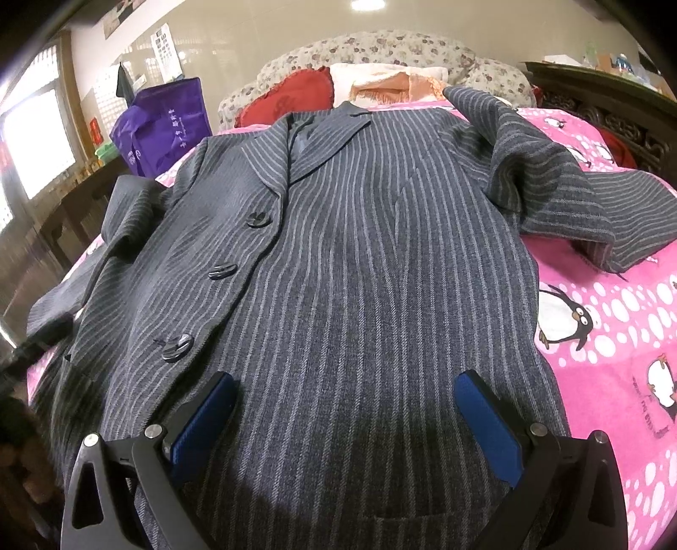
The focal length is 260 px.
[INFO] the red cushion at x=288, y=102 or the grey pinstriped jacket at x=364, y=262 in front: The grey pinstriped jacket.
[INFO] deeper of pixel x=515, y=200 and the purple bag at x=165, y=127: The purple bag at x=165, y=127.
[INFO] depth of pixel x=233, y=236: 18 centimeters.
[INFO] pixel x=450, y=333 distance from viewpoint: 12 centimeters.
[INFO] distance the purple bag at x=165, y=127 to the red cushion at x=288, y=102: 41 centimeters.
